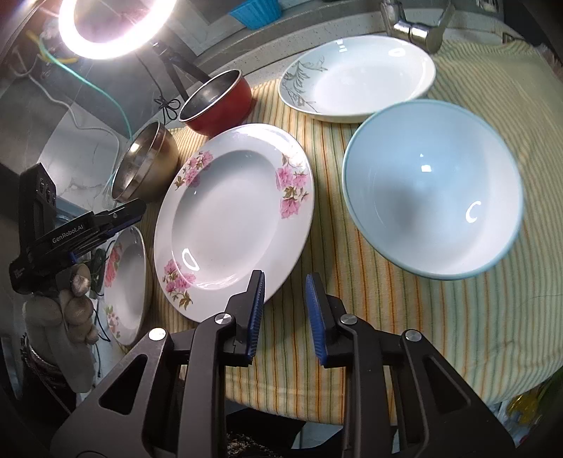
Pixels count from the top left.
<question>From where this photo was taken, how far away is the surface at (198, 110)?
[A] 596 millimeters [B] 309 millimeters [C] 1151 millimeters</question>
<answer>[B]</answer>
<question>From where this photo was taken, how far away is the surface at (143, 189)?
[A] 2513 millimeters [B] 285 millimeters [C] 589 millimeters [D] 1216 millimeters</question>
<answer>[B]</answer>
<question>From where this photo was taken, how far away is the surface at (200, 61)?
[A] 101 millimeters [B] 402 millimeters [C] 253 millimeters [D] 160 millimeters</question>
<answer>[B]</answer>
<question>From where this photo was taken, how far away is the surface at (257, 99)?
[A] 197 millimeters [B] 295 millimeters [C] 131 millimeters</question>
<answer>[B]</answer>
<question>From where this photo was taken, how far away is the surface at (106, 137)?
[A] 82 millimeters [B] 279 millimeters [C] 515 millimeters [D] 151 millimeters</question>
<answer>[C]</answer>
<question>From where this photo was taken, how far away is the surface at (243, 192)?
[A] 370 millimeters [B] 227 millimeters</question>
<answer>[B]</answer>
